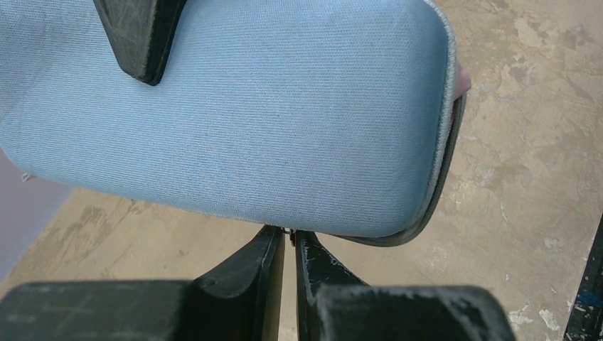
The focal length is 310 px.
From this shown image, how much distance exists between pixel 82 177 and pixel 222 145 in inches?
2.50

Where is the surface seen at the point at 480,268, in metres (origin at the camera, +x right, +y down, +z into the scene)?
(0.149, 0.083, 0.259)

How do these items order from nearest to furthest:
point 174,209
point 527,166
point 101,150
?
1. point 101,150
2. point 527,166
3. point 174,209

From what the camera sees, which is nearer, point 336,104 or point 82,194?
point 336,104

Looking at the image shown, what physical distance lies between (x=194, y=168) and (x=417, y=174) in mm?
71

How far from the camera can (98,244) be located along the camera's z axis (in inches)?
18.47

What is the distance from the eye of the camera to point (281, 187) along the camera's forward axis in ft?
0.312

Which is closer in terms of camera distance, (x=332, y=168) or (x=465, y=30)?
(x=332, y=168)

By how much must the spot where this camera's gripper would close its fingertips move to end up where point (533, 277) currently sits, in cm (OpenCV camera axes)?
(18.9, 6.0, 9.4)

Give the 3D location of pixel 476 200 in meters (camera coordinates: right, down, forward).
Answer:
(0.159, 0.027, 0.285)

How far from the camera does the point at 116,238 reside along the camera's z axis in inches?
18.07

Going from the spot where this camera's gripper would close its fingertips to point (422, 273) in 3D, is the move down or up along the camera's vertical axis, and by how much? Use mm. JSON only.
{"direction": "down", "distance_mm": 67}

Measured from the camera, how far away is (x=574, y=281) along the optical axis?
9.09 inches

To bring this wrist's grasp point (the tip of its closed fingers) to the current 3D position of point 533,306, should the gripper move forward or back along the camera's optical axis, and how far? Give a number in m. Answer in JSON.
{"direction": "forward", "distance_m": 0.085}

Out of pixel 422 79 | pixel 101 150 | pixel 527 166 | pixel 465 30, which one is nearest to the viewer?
pixel 422 79

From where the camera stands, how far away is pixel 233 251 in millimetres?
365

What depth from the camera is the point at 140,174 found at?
0.358 ft

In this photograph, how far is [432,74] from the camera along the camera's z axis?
0.083 meters

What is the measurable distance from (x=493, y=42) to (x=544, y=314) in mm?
291

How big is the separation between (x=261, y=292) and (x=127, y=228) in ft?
1.532

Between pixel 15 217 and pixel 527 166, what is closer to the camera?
pixel 527 166

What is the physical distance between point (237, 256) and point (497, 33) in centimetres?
41.0

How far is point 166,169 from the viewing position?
4.16 inches

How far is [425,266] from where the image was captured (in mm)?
277

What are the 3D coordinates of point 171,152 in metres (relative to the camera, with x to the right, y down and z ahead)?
(-0.046, -0.007, 0.104)

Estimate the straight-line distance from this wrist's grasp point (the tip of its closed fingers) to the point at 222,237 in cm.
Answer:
25.8

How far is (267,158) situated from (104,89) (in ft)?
0.227
